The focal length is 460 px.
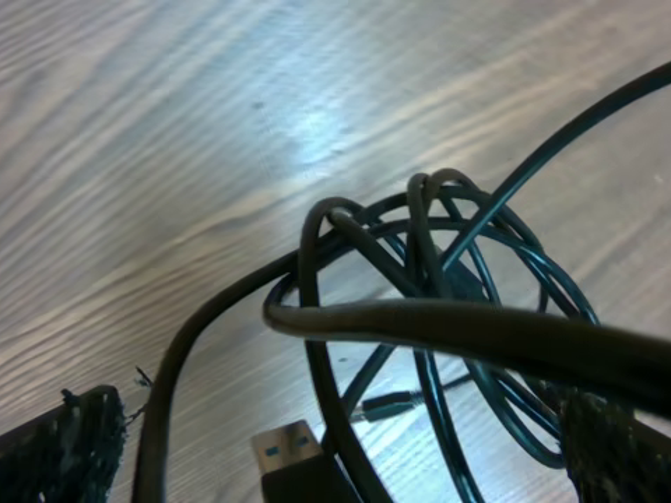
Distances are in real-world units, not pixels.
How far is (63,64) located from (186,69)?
6.8 centimetres

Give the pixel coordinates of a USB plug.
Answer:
(285, 450)

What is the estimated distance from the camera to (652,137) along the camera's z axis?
32.6 centimetres

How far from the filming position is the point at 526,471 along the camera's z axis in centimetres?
35.7

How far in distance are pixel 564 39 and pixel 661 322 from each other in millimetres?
234

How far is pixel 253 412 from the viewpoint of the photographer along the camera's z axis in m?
0.31

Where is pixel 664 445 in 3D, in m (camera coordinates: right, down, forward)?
(0.051, 0.030, 0.068)

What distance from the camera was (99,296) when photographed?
286mm

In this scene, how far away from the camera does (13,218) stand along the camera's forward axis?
272 mm

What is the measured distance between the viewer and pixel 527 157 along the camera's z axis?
1.021 feet

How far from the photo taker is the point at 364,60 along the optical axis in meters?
0.29

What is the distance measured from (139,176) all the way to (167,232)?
0.122 ft

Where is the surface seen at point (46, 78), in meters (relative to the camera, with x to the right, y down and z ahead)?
(-0.165, -0.099, 0.262)

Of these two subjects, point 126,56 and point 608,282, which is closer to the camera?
point 126,56

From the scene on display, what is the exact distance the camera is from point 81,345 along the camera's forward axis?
28.9cm

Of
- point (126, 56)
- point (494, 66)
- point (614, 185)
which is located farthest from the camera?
point (614, 185)

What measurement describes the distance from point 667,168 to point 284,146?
286 mm

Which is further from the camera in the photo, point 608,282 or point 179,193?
point 608,282
